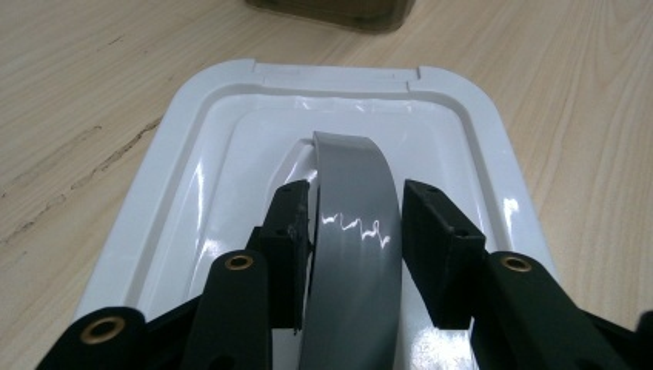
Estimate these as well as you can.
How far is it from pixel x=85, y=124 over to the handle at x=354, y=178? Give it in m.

I get 0.163 meters.

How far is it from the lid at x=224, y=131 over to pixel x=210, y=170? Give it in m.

I get 0.024 meters.

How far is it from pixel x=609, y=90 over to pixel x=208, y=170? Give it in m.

I get 0.234 meters.

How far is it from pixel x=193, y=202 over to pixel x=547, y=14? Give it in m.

I get 0.276 meters.

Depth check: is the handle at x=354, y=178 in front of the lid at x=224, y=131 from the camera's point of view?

yes

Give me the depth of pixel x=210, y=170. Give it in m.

About 0.157 meters from the camera.

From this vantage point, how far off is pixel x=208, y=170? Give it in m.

It's about 0.157 meters away.

